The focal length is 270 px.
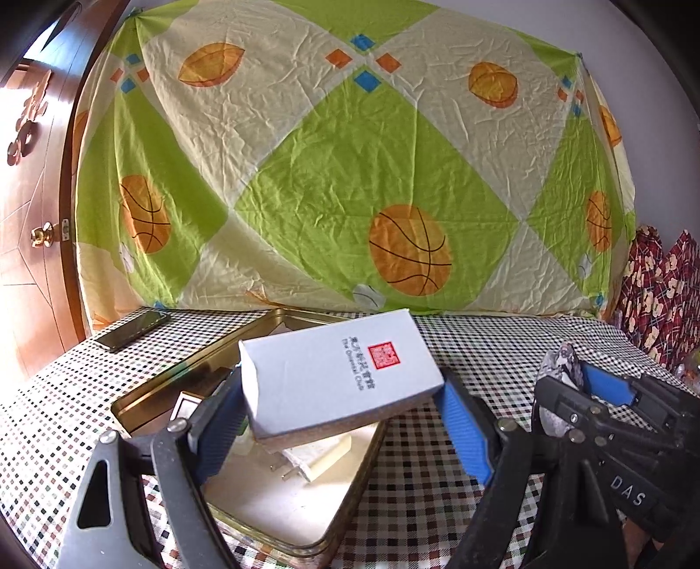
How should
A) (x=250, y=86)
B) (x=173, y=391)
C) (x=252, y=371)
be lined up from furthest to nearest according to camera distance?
1. (x=250, y=86)
2. (x=173, y=391)
3. (x=252, y=371)

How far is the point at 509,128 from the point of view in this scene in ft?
1.22

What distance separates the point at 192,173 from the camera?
0.40m

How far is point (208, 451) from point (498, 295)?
0.55 meters

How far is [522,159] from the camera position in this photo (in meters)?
0.39

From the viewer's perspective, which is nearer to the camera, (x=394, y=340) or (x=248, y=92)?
(x=394, y=340)

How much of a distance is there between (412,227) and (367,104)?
0.23m

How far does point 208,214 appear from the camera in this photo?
42.4 centimetres

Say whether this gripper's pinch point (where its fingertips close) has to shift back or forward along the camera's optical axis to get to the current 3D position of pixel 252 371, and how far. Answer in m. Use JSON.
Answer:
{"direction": "back", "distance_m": 0.036}

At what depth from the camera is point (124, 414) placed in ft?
0.51

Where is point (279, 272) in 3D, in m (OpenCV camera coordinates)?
(-0.112, -0.049, 0.471)

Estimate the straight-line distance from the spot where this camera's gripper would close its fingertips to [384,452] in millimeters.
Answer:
124

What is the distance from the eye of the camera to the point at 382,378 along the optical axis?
9.7cm

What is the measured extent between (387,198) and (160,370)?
1.400 ft

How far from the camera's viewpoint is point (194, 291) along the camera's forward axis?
45.6 centimetres

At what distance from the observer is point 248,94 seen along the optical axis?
0.34 meters

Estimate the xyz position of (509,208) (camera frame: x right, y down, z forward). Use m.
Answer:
(0.323, -0.175, 0.420)

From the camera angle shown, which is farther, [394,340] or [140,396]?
[140,396]

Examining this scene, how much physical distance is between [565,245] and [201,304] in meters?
0.79

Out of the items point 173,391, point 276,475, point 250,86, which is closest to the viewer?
point 276,475

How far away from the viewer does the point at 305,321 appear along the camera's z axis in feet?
1.26

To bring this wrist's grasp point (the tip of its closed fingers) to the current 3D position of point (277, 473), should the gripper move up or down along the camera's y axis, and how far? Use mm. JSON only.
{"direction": "down", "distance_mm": 95}

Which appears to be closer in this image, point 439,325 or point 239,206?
point 239,206

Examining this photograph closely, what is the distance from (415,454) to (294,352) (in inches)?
6.60

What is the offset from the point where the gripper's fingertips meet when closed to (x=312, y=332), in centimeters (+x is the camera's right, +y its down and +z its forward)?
(-1.2, -2.1, -2.3)

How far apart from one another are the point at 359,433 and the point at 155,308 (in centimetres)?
49.8

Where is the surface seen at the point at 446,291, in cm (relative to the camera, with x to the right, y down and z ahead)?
(19.4, -1.4, 46.8)
